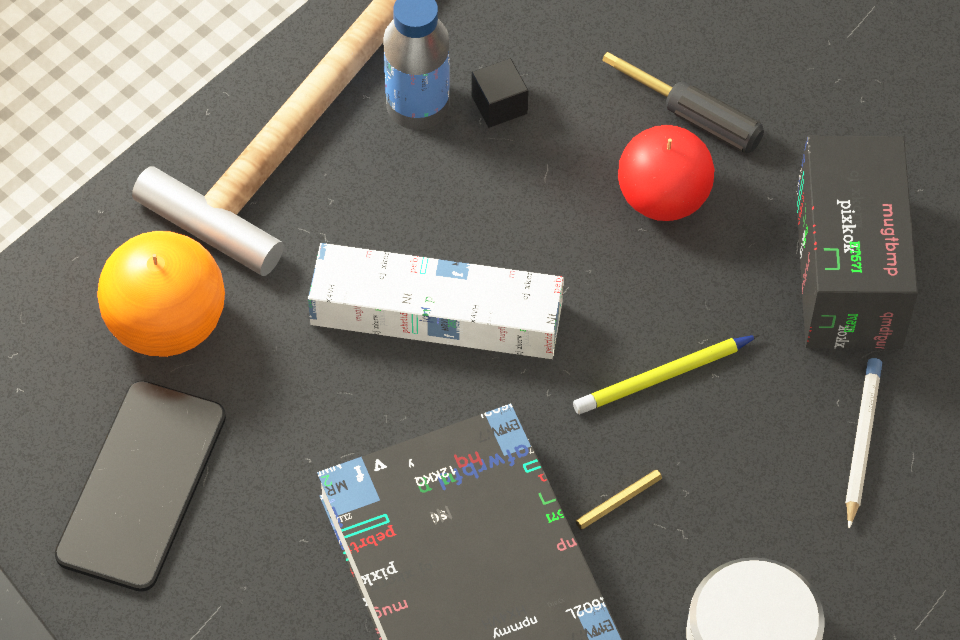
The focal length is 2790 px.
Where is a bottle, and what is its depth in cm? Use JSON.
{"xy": [416, 65], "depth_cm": 190.8}
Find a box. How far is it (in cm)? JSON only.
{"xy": [436, 300], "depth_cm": 186.2}
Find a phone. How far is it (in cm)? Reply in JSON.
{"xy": [140, 486], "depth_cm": 182.2}
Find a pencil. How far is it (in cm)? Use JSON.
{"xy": [863, 438], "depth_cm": 184.2}
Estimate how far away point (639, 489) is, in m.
1.826
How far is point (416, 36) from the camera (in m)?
1.891
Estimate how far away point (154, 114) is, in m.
3.094
